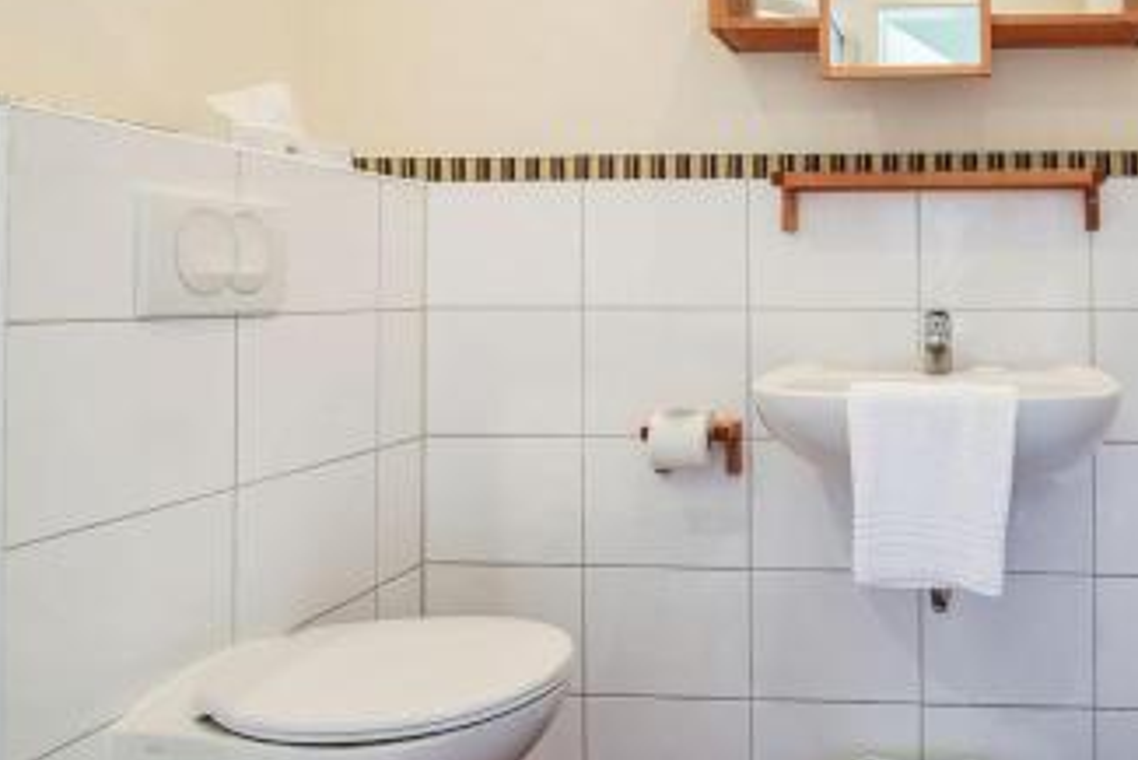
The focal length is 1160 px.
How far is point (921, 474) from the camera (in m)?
1.630
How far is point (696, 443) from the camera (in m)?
2.143
